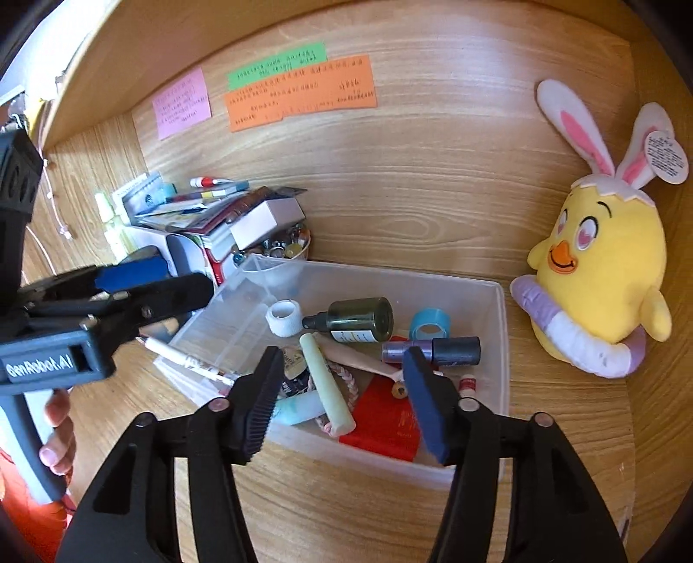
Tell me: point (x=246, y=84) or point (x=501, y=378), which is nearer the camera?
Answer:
point (x=501, y=378)
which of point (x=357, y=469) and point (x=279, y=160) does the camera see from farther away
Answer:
point (x=279, y=160)
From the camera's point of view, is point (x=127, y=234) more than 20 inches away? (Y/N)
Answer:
N
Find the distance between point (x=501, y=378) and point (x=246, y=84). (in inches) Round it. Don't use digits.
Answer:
sixteen inches
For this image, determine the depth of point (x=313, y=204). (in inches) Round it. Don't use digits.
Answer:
fourteen inches
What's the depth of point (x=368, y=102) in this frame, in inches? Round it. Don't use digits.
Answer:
ten inches
